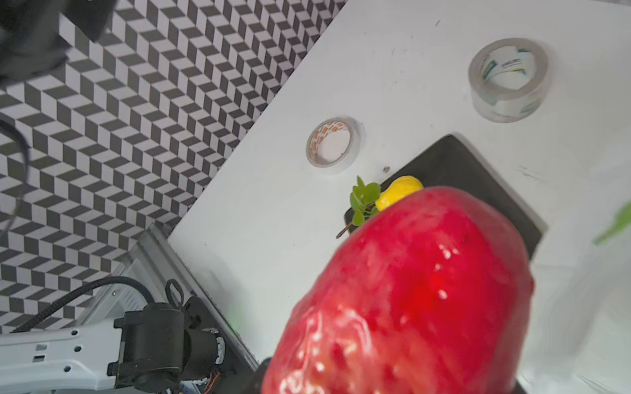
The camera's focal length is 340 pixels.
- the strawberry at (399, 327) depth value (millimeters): 62
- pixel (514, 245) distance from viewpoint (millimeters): 75
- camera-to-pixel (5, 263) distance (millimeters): 599
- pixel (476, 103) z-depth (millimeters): 448
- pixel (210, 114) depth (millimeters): 706
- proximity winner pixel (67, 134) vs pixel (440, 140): pixel (440, 140)
